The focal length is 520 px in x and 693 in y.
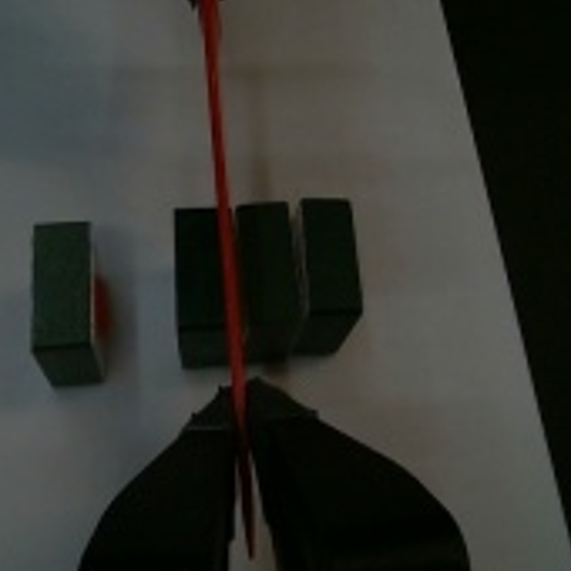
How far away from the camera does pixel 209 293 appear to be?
0.174m

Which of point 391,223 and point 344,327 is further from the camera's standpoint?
point 391,223

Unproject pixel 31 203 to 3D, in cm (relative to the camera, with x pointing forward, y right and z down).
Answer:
(20.9, -10.6, -2.6)

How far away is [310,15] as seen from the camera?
26.7cm

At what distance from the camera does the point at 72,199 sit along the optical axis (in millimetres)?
213

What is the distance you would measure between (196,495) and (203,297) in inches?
3.63

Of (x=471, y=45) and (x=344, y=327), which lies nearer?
(x=344, y=327)

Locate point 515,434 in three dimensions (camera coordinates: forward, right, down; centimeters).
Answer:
(21.7, 9.3, 4.6)

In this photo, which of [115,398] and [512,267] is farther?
[512,267]

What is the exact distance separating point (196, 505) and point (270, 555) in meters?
0.111

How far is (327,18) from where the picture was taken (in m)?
0.268

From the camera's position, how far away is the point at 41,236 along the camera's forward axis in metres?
0.169

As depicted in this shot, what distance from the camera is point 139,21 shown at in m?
0.247

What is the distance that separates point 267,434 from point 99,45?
18.6 cm

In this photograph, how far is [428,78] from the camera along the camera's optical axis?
26.8 cm

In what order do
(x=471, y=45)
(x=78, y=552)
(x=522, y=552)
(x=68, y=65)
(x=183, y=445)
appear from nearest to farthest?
(x=183, y=445) → (x=78, y=552) → (x=522, y=552) → (x=68, y=65) → (x=471, y=45)

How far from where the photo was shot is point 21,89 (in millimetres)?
225

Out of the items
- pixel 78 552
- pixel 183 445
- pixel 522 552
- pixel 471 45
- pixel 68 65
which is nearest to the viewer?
pixel 183 445

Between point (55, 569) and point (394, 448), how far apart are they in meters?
0.131

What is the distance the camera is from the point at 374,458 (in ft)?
0.314

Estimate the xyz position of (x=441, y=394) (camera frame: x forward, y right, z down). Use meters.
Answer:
(0.217, 0.063, 0.034)

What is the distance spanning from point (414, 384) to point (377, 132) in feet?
0.301

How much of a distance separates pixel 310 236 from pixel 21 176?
0.409 ft
